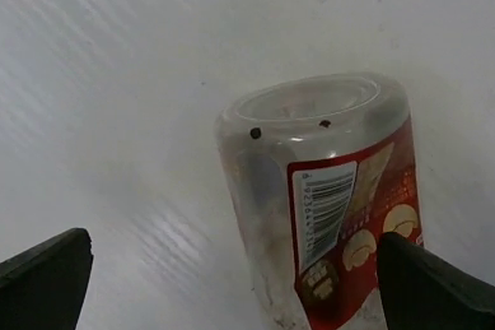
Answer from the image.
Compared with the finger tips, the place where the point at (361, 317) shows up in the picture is lower.
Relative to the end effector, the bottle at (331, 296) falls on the right.
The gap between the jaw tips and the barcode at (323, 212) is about 33 millimeters.
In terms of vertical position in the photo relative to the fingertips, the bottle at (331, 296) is further down.
